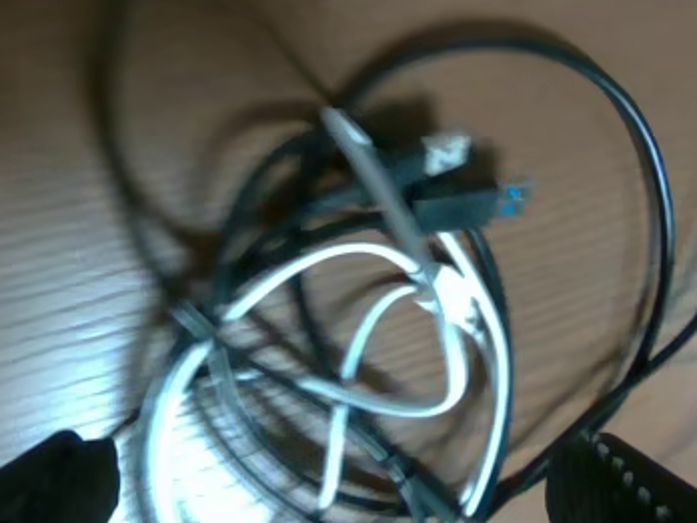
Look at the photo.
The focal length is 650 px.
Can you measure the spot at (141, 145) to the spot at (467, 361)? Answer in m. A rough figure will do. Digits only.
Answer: 0.12
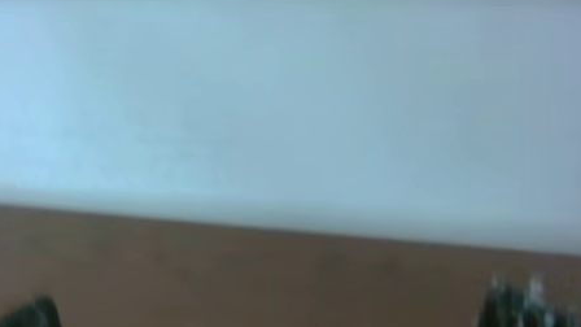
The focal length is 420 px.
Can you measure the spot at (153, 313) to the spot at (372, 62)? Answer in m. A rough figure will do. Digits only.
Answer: 0.43
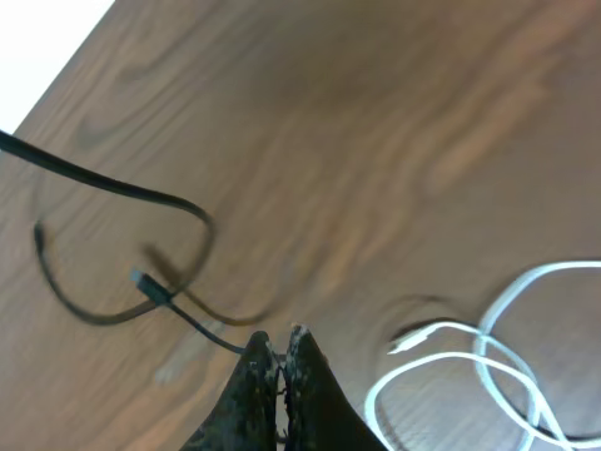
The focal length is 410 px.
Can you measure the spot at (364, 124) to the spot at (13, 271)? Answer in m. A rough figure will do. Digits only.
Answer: 0.38
